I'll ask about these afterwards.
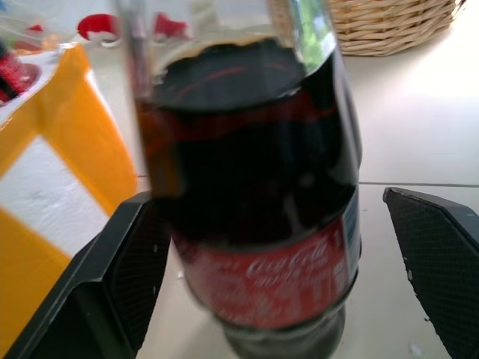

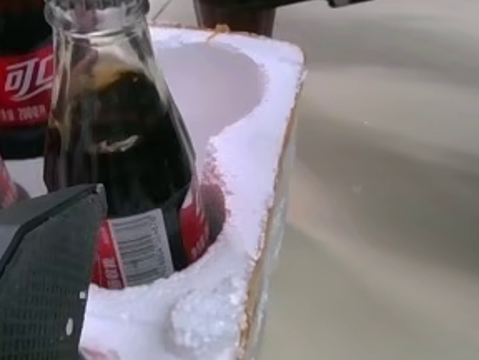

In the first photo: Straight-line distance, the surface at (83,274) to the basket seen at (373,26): 27 centimeters.
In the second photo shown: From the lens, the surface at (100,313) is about 19 centimeters away.
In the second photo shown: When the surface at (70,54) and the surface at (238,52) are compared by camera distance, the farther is the surface at (238,52).
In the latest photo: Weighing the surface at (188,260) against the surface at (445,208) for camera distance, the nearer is the surface at (188,260).
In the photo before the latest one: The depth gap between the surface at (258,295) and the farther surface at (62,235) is 6 centimeters.
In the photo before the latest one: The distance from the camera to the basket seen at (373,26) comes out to 24 centimeters.
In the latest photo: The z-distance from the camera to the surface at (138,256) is 20 centimeters.
